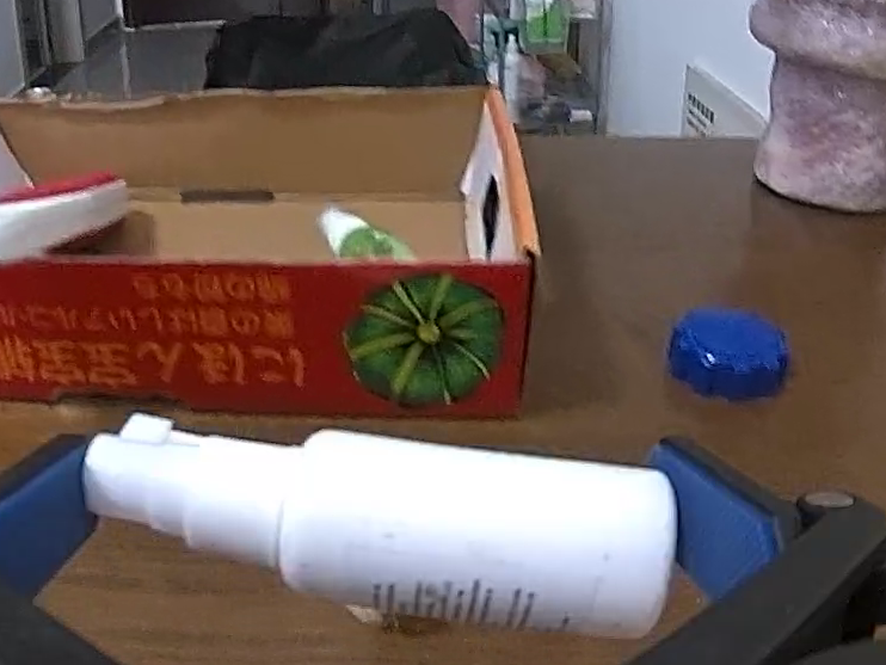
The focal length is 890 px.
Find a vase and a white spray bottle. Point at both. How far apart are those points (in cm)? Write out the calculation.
Vase: at (850, 19), depth ≈ 46.8 cm
White spray bottle: at (408, 527), depth ≈ 11.5 cm
Difference in the image plane ≈ 32.7 cm
Depth difference = 46.8 − 11.5 = 35.3 cm
Total distance = √(difference in the image plane² + depth difference²) = √(32.7² + 35.3²) = 48.1 cm
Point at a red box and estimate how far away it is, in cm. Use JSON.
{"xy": [182, 342], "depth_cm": 33.6}
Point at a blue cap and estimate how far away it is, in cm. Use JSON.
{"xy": [731, 353], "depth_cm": 35.4}
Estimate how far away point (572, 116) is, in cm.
213.8
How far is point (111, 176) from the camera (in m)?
0.509
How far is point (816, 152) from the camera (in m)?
0.522
